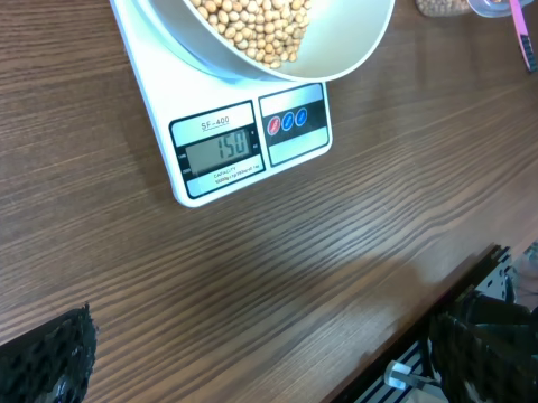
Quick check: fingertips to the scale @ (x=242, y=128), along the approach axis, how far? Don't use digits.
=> eight inches
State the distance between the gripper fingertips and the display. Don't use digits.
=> seven inches
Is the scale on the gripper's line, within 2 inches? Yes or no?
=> yes
